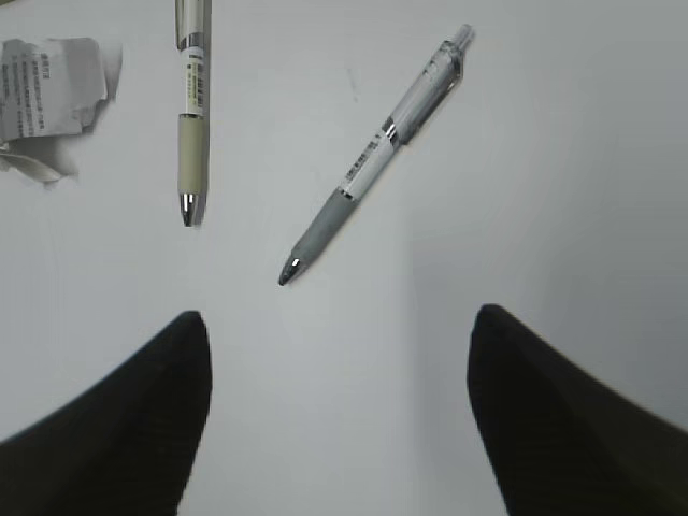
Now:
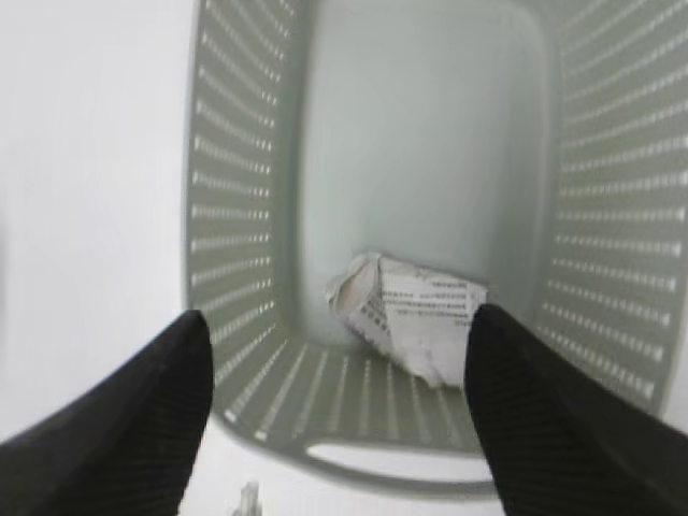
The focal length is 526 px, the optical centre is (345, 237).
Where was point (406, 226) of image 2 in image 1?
out of view
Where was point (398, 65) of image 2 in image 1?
out of view
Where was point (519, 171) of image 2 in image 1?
out of view
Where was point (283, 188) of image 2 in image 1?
out of view
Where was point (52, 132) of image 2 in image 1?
out of view
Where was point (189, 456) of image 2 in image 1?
on the gripper
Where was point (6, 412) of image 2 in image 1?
out of view
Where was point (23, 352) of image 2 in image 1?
out of view
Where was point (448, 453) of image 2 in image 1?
out of view
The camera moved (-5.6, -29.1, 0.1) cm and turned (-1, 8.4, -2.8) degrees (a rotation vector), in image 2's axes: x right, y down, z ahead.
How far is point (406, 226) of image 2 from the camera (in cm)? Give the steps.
In image 1: out of view, so can't triangulate
Estimated depth ≈ 24.6 cm
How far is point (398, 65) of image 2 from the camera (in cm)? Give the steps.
In image 1: out of view, so can't triangulate
Estimated depth ≈ 24.6 cm
